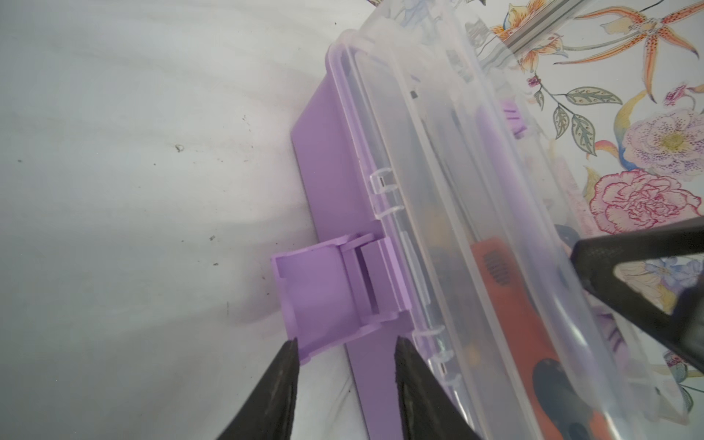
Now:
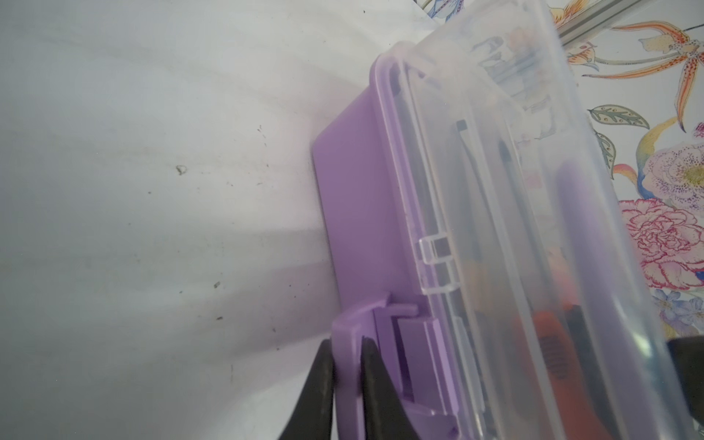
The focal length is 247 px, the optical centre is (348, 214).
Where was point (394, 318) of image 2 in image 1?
[357, 248]
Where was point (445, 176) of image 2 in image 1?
[386, 125]
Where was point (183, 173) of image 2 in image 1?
[181, 150]
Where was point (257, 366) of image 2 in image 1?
[250, 305]
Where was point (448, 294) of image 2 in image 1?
[395, 213]
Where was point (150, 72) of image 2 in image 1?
[153, 76]
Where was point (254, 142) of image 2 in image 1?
[240, 128]
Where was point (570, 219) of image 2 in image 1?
[478, 138]
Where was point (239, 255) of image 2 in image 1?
[231, 216]
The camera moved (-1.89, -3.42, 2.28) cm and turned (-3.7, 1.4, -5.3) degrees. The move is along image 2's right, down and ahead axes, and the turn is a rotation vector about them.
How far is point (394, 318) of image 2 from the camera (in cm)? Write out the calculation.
Match in image 1: (357, 248)
Lens distortion: small
With the camera's turn undone = (357, 248) rotated by (3.7, -1.4, 5.3) degrees = (349, 232)
Shift in y = 232 − 318 = -86 px
Pixels from centre = 232 − 214 = 18 px
Depth = (focal length × move down − pixels from centre × move ahead) ÷ shift = (247 × (-3.42) − 18 × 2.28) ÷ (-86) = (-844.74 − 41.04) ÷ (-86) = -885.78 ÷ (-86) = 10.3 cm
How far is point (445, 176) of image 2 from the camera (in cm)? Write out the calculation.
Match in image 1: (386, 125)
Lens distortion: small
With the camera's turn undone = (386, 125) rotated by (3.7, -1.4, 5.3) degrees = (390, 111)
Shift in y = 111 − 176 = -65 px
Pixels from centre = 111 − 214 = -103 px
Depth = (focal length × move down − pixels from centre × move ahead) ÷ shift = (247 × (-3.42) − (-103) × 2.28) ÷ (-65) = (-844.74 − (-234.84)) ÷ (-65) = -609.9 ÷ (-65) = 9.4 cm
